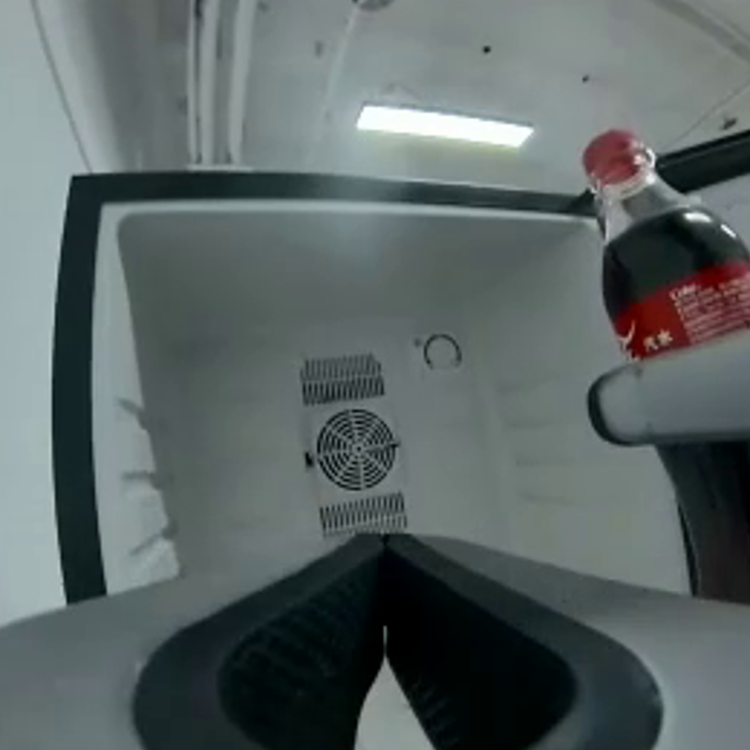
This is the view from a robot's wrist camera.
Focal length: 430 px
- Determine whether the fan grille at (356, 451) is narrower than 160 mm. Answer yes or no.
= Yes
